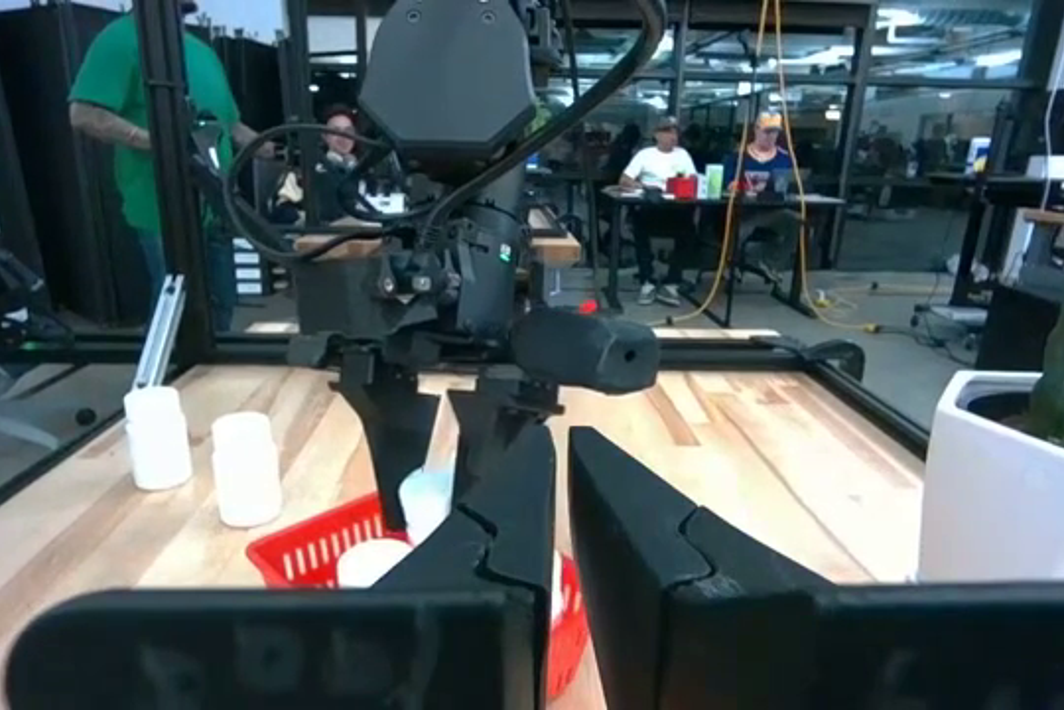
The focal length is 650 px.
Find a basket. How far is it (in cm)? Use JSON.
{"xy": [294, 555], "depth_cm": 33.7}
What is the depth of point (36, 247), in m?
3.631
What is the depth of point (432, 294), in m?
0.265
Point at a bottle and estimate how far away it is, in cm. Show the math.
Position in the image: (150, 403)
Edges: (151, 386), (165, 490)
Size in pixels = sqrt((165 - 151)^2 + (490 - 386)^2) = 105 px
Actual size ≈ 7.9 cm
Distance from the camera = focal length * actual size / size in pixels = 650 * 7.9 / 105 = 48.9 cm
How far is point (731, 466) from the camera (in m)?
0.535
